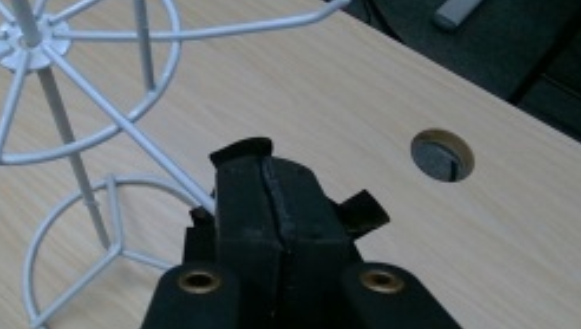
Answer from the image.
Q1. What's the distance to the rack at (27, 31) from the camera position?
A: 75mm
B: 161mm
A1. B

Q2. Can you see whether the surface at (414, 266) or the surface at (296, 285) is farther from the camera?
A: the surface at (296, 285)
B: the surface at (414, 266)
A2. B

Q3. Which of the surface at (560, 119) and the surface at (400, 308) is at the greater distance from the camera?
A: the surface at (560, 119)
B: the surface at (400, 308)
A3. A

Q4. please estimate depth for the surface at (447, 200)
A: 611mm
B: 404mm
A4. B

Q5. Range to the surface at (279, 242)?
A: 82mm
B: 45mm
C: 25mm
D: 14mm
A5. A

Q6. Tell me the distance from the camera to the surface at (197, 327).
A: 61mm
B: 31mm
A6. A

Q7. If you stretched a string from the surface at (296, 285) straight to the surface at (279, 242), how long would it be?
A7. 7mm

